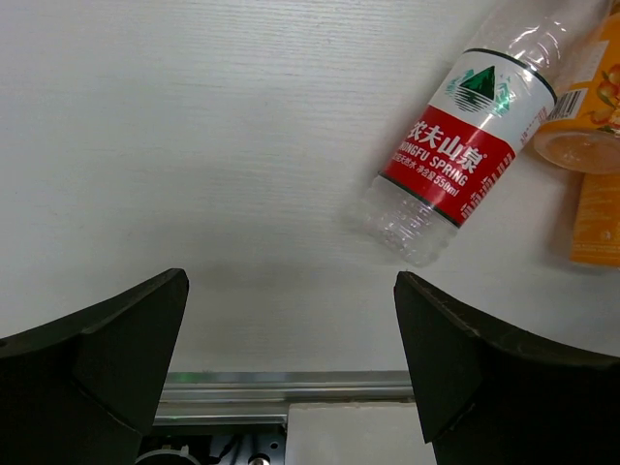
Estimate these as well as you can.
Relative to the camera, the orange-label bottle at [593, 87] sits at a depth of 8.8 inches.
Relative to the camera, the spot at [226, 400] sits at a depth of 12.6 inches.
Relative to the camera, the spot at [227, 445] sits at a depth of 12.9 inches.
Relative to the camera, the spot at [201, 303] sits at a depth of 11.5 inches.
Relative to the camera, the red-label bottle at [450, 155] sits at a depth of 8.8 inches.
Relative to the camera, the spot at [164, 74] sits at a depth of 9.5 inches.
